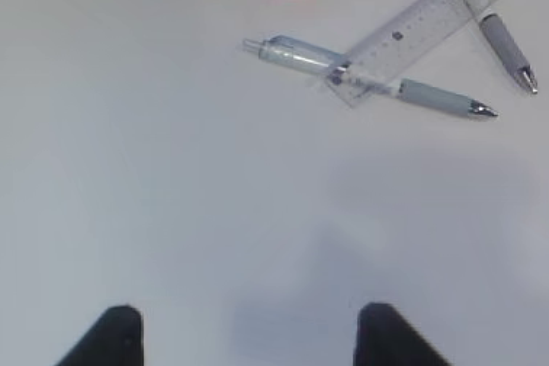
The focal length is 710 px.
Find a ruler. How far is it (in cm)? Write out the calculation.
Position in the image: (440, 13)
Endpoints: (413, 4), (441, 41)
Apparent span = √((441 − 413)² + (41 − 4)²) = 46 px
Actual span ≈ 2.9 cm
Depth = focal length × actual span / apparent span = 710 × 2.9 / 46 = 44.8 cm
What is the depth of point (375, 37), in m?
0.429
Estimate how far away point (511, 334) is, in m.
0.352
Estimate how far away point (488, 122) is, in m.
0.408
